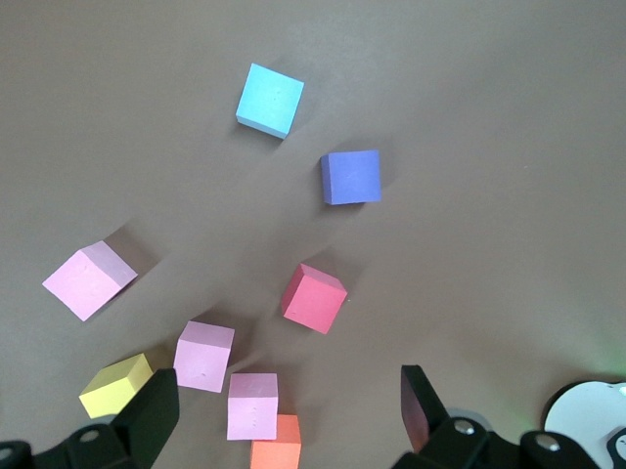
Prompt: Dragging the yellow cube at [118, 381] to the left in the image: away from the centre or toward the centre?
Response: away from the centre

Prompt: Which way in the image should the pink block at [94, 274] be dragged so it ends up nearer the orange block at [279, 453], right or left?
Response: right

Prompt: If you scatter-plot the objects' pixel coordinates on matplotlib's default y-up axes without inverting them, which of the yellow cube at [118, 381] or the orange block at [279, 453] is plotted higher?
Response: the orange block

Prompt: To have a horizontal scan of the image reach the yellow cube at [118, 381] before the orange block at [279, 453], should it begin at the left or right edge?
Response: left

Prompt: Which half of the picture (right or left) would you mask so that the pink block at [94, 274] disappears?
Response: left

